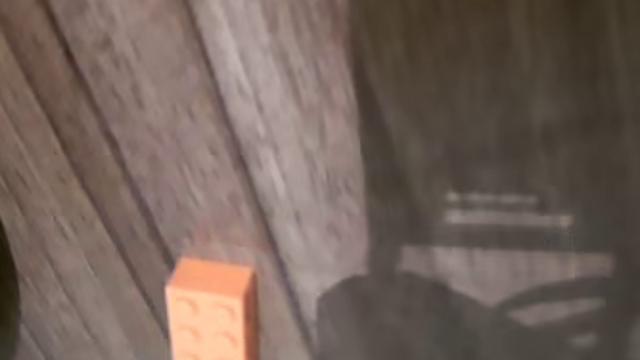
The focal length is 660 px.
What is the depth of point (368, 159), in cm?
13.4
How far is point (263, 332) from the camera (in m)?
0.167
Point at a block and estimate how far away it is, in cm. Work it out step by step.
Position in the image: (211, 326)
Opposite edges: (169, 332), (255, 332)
Size in pixels = 255 − 169 = 86 px
True size ≈ 2.0 cm
Distance = focal length × true size ÷ size in pixels = 660 × 2.0 ÷ 86 = 15.3 cm
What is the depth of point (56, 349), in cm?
19.3
